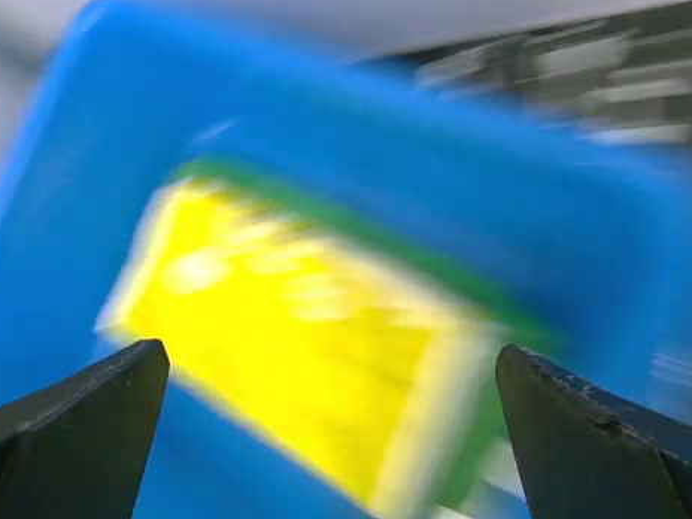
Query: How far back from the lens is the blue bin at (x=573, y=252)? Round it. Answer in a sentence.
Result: I'd estimate 11 inches.
